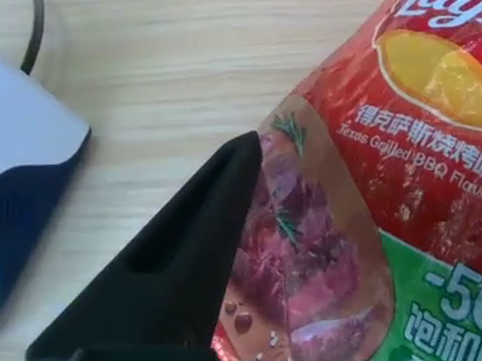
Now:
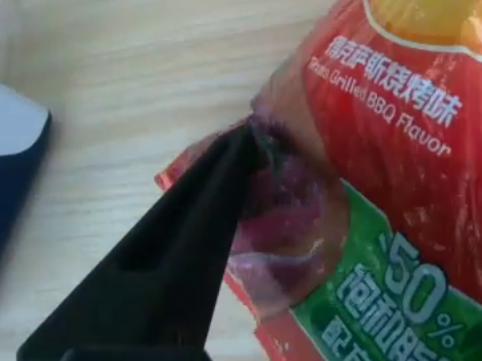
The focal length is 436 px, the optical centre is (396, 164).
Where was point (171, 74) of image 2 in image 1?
[211, 102]
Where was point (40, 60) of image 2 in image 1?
[80, 75]
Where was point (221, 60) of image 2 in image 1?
[260, 93]
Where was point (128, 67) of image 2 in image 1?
[168, 90]
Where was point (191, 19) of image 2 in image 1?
[233, 51]
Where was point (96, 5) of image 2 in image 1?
[139, 28]
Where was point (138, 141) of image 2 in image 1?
[174, 163]
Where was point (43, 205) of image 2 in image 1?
[74, 217]
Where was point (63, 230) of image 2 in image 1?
[92, 244]
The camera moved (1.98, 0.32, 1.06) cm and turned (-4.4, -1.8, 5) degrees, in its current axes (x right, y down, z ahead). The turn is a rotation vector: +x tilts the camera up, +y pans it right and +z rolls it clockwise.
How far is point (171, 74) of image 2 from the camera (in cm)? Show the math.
Same point in image 1: (211, 102)
Lens distortion: small
Corrected for the turn = (211, 102) rotated by (4.4, 1.8, -5) degrees = (219, 84)
Parallax in x = 219 − 171 = 48 px
Pixels from centre = 219 − 396 = -177 px
Depth = (focal length × move right − pixels from centre × move ahead) ÷ parallax = (436 × 1.98 − (-177) × 1.06) ÷ 48 = (863.28 − (-187.62)) ÷ 48 = 1050.9 ÷ 48 = 21.9 cm
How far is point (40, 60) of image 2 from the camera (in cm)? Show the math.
Same point in image 1: (80, 75)
Lens distortion: small
Corrected for the turn = (80, 75) rotated by (4.4, 1.8, -5) degrees = (88, 69)
Parallax in x = 88 − 40 = 48 px
Pixels from centre = 88 − 396 = -308 px
Depth = (focal length × move right − pixels from centre × move ahead) ÷ parallax = (436 × 1.98 − (-308) × 1.06) ÷ 48 = (863.28 − (-326.48)) ÷ 48 = 1189.76 ÷ 48 = 24.8 cm
